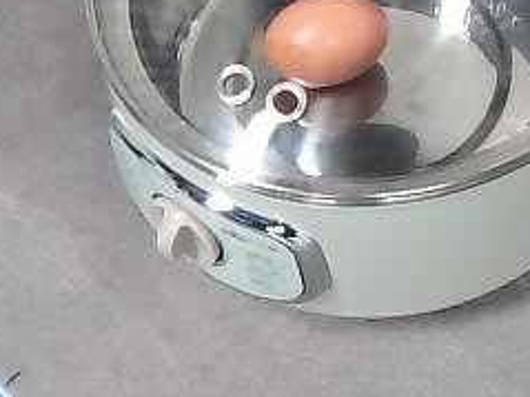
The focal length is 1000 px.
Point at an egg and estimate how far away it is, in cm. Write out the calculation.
Position in the image: (327, 38)
Edge pixels: (265, 54), (387, 24)
Size in the image = √((387 − 265)² + (54 − 24)²) = 126 px
True size ≈ 5.5 cm
Distance = focal length × true size / size in the image = 1000 × 5.5 / 126 = 43.7 cm
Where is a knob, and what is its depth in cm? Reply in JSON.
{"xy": [185, 238], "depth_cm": 44.2}
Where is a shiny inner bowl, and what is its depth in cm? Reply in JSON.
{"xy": [528, 9], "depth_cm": 48.7}
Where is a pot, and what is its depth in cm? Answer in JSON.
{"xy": [424, 180], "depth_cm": 37.2}
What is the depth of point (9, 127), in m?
0.584
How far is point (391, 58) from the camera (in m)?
0.530
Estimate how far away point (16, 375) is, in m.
0.519
